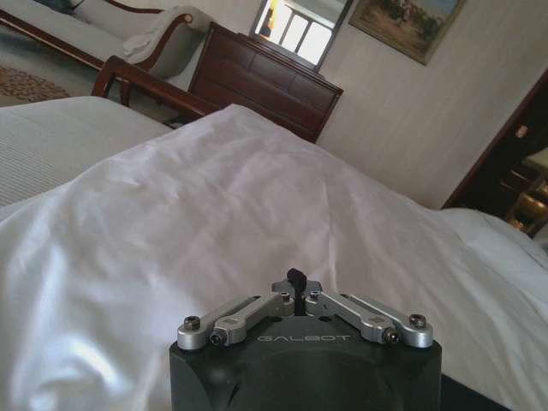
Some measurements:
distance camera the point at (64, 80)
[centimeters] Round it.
250 cm, roughly.
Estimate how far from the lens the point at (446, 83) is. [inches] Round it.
It's roughly 120 in from the lens.
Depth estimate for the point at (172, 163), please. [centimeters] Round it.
The depth is 64 cm.
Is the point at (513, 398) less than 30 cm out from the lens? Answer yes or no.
No.
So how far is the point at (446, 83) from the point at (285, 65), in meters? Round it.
Around 1.52 m.
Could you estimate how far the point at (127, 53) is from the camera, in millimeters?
Close to 2514 mm.
